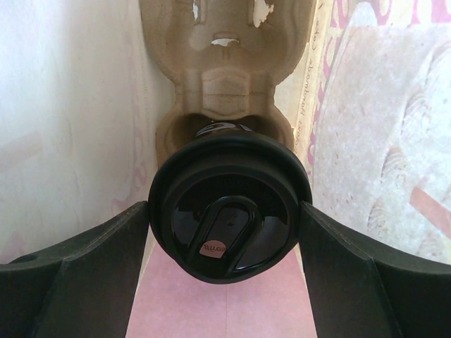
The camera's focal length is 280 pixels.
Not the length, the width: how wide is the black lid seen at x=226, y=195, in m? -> 0.079 m.
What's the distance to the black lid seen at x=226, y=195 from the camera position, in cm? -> 13.1 cm.
